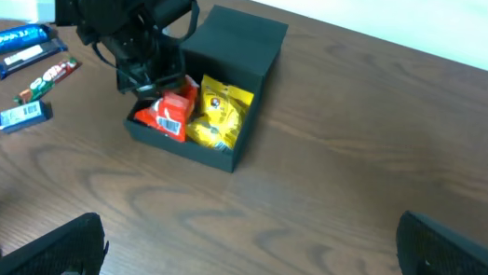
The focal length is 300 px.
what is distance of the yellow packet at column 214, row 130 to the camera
Approximately 0.551 meters.
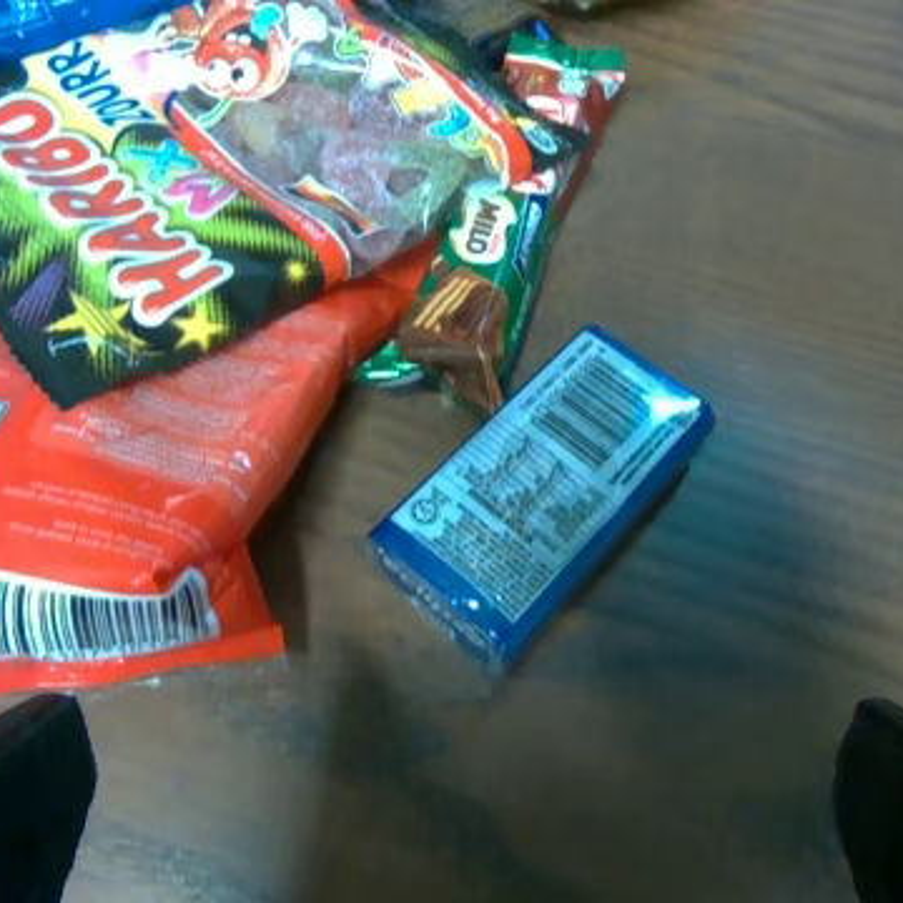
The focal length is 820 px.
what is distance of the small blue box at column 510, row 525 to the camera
Approximately 0.171 meters.
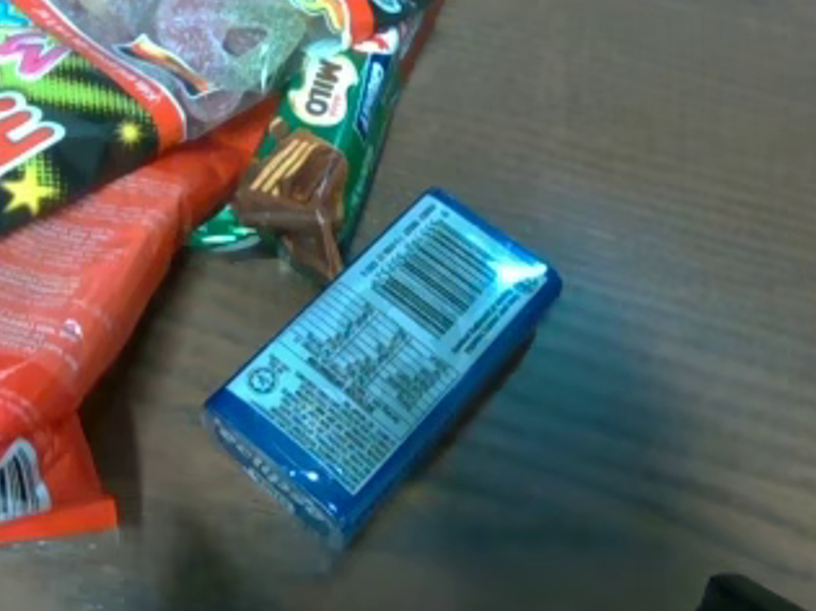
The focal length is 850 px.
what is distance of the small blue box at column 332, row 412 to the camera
Approximately 0.169 meters.
